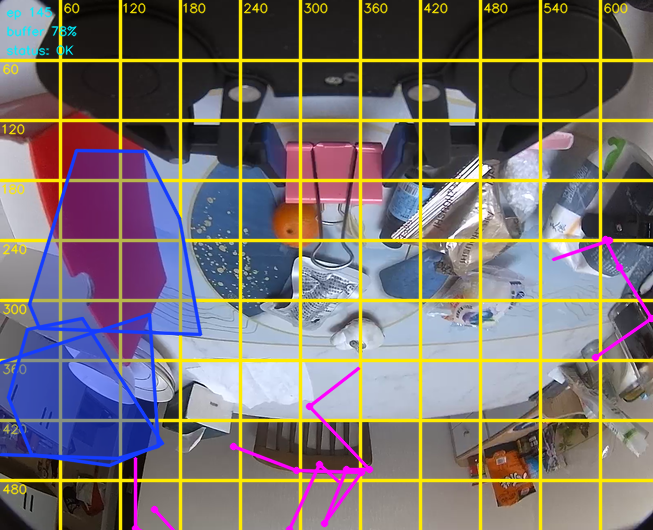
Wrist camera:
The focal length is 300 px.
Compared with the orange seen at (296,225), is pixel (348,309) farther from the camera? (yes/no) yes
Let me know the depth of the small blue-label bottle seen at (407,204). approximately 0.208 meters
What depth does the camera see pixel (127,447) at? approximately 1.982 meters
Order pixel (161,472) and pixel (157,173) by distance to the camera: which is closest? pixel (157,173)
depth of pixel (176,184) approximately 0.221 meters
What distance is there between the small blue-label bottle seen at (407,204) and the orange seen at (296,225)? approximately 0.080 meters
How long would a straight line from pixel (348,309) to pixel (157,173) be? approximately 0.229 meters
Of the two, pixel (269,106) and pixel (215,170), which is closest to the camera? pixel (269,106)
